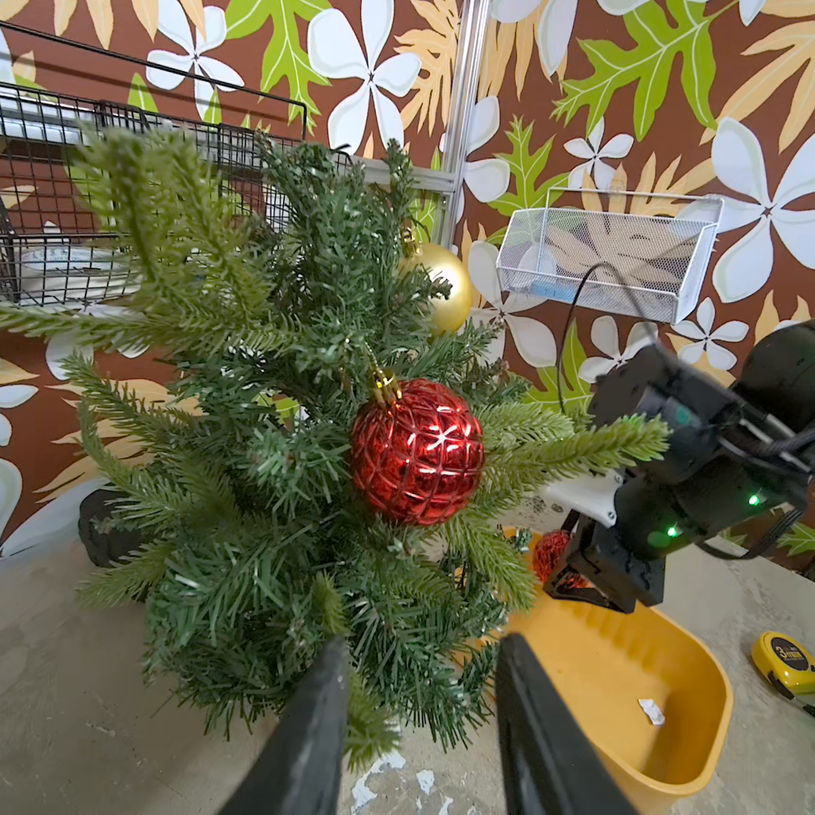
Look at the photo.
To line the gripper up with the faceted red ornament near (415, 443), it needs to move 3 mm left.
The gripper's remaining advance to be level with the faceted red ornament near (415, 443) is 76 mm.
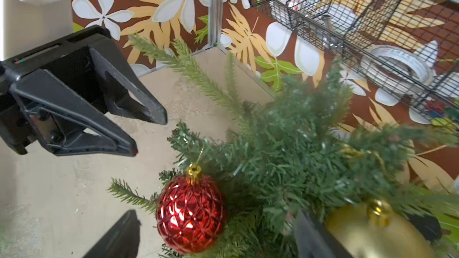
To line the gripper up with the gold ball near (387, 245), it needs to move 90 mm right.
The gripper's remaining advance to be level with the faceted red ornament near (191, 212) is 39 mm.
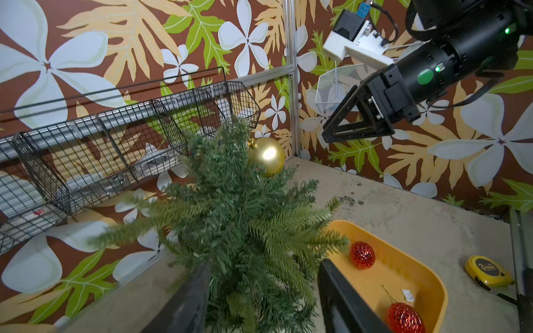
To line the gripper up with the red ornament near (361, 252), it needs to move 225 mm right.
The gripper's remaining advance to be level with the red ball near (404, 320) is 113 mm.
